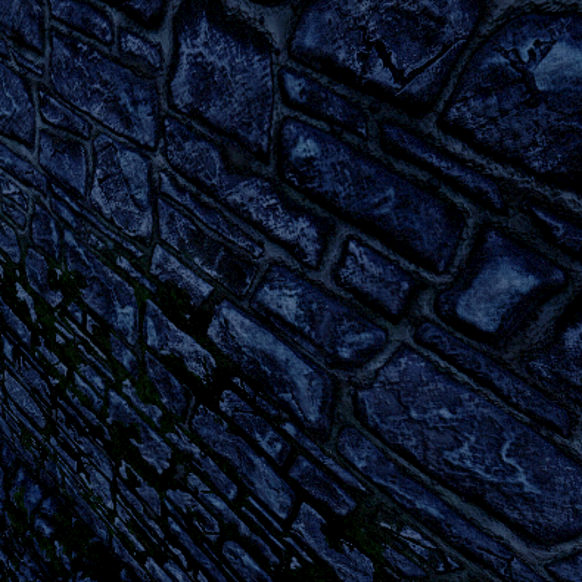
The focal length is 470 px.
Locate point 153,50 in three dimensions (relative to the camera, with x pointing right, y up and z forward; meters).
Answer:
(-0.65, 1.13, 2.09)

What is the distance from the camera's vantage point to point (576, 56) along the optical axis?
1341 millimetres

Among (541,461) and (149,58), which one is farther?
(149,58)

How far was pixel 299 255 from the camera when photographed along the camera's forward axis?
2.12 meters

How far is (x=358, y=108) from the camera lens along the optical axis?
1.70 m

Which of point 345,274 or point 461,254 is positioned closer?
point 461,254

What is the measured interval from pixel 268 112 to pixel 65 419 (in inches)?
161

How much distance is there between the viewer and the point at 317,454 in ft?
8.58

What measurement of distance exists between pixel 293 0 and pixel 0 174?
289cm

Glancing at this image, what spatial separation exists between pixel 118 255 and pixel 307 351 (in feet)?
4.68

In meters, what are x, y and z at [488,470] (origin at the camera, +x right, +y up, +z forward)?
(0.77, -0.71, 2.05)

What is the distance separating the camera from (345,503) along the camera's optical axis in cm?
265

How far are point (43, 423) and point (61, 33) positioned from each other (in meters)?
4.29

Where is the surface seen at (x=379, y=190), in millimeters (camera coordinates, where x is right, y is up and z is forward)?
(317, 378, 1796)

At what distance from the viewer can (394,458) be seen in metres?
2.32

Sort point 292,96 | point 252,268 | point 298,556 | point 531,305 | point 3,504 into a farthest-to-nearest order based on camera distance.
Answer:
point 3,504 > point 298,556 > point 252,268 > point 292,96 > point 531,305

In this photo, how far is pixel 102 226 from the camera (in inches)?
114

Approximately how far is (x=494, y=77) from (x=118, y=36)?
1.73 meters

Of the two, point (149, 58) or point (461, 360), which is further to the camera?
point (149, 58)

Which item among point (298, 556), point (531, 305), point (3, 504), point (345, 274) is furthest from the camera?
point (3, 504)

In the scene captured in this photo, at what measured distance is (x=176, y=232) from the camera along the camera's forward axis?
2.53m

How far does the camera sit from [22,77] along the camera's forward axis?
2.75 metres

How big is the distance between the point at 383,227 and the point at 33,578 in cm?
716
